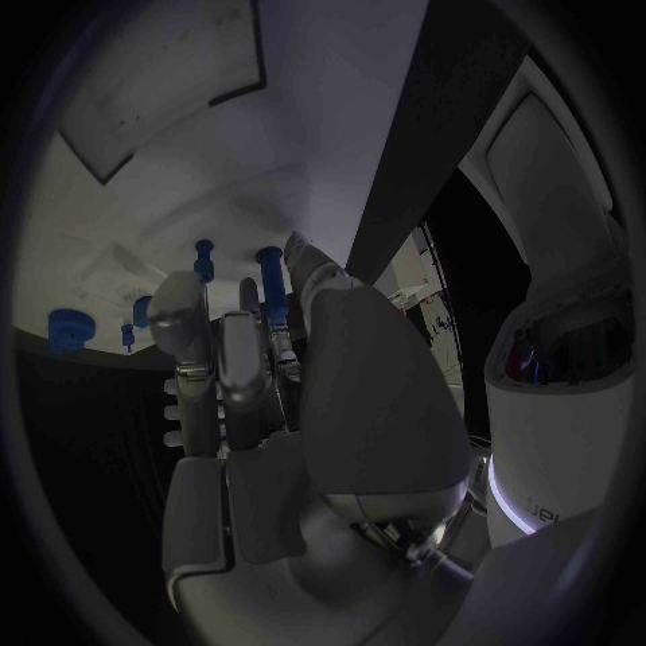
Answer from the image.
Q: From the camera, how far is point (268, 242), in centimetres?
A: 12.6 cm
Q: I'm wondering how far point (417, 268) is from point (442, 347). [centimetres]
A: 248.5 cm
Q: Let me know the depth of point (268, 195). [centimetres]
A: 8.9 cm
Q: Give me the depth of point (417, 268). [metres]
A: 1.622 m
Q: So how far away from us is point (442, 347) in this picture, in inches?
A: 129.9 in
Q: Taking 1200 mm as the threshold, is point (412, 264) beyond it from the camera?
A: yes
